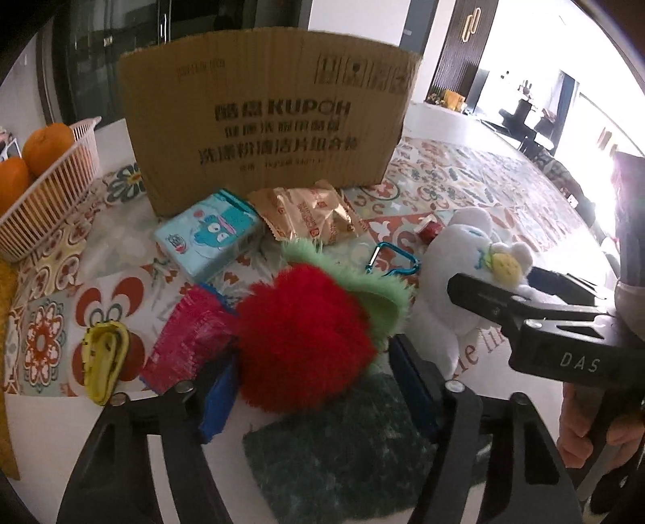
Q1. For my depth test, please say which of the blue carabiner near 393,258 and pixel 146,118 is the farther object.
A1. The blue carabiner near 393,258

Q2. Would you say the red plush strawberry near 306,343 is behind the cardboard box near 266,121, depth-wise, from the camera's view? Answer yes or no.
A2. No

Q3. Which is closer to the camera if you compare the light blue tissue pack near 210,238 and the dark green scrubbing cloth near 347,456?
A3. The dark green scrubbing cloth

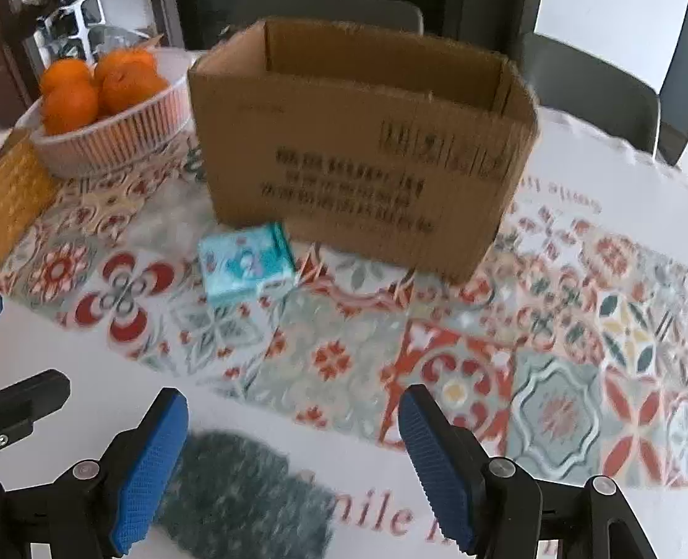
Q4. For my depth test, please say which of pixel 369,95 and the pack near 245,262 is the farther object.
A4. The pack near 245,262

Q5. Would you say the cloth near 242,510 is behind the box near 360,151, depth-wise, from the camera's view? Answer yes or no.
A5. No

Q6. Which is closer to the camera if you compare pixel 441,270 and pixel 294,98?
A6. Pixel 294,98

